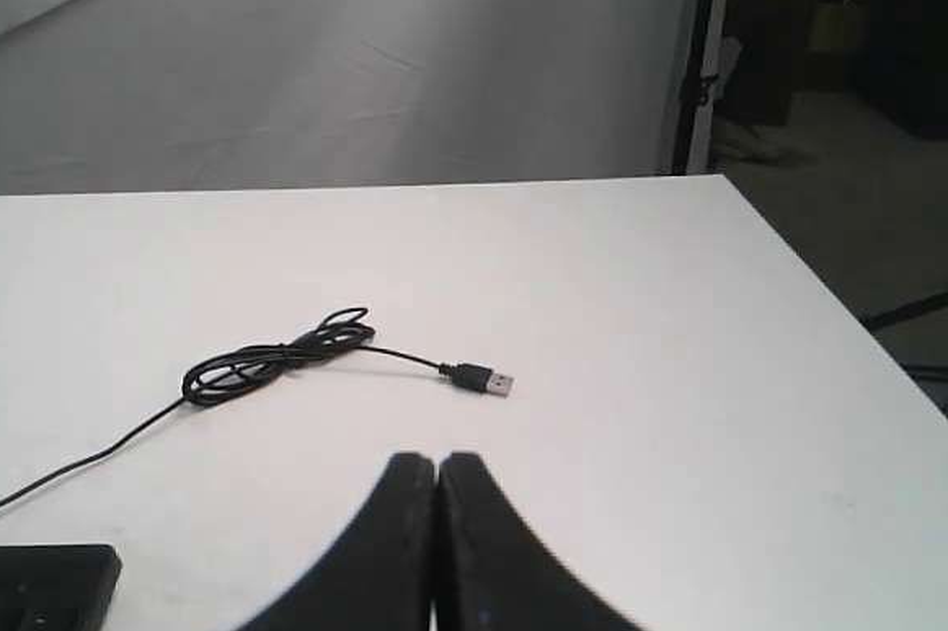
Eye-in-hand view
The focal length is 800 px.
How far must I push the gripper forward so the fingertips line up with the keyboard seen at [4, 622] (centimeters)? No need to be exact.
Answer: It's 13 cm.
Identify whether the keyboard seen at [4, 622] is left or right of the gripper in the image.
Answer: From what I can see, left.
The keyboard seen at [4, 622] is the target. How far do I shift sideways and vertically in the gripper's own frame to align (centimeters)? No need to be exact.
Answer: Go 15 cm left and 12 cm down.
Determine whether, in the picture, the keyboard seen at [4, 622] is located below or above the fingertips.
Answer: The keyboard seen at [4, 622] appears below the fingertips in the picture.
